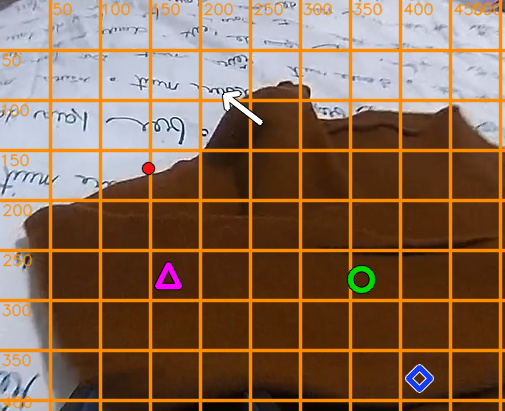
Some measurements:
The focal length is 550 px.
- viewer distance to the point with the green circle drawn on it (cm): 23.9
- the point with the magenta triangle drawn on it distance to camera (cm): 21.8
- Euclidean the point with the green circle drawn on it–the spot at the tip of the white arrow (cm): 21.4
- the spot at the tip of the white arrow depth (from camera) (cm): 40.7
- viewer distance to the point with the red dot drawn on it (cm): 31.9
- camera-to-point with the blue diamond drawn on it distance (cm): 18.5
